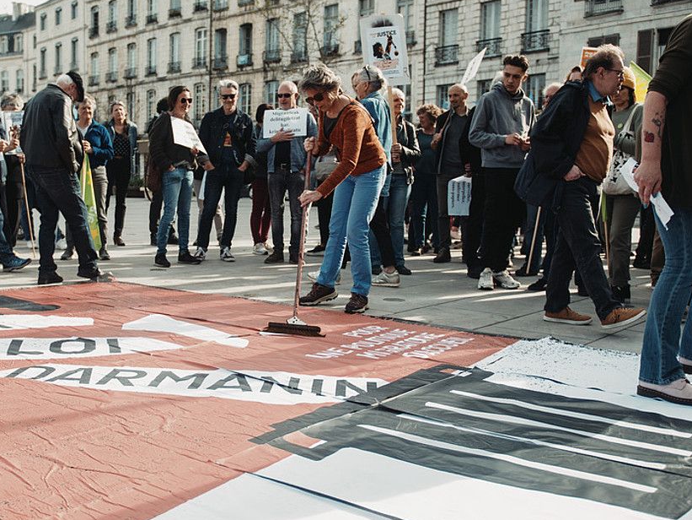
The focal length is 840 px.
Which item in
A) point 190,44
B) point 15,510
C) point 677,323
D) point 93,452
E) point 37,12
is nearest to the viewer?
point 15,510

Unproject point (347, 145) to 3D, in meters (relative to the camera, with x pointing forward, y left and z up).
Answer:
(5.86, -0.01, 0.80)

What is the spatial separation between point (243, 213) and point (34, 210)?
6.61 m

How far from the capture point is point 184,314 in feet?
19.1

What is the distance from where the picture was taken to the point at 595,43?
96.7 ft

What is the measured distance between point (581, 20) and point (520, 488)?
29.3 metres

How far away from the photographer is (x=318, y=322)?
18.6 ft

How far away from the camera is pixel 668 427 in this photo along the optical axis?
3521 millimetres

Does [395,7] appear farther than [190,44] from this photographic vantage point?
No

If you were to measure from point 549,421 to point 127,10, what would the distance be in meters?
55.2

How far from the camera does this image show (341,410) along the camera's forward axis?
141 inches

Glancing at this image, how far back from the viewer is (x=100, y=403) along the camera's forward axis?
361 centimetres

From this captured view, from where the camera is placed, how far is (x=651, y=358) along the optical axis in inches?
154

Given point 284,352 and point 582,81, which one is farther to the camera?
point 582,81

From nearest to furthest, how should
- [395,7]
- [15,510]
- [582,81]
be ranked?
[15,510] → [582,81] → [395,7]

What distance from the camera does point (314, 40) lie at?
3969 cm

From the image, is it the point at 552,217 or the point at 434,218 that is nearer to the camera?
the point at 552,217

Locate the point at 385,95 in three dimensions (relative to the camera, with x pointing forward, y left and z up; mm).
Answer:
(7671, -355, 1492)

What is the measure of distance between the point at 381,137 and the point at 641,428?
412cm

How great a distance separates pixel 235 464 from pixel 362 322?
2.90 meters

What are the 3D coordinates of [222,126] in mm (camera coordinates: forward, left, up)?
(9571, 1419, 1541)

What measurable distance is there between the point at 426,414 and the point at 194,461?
3.54 feet

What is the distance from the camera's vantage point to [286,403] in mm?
3661
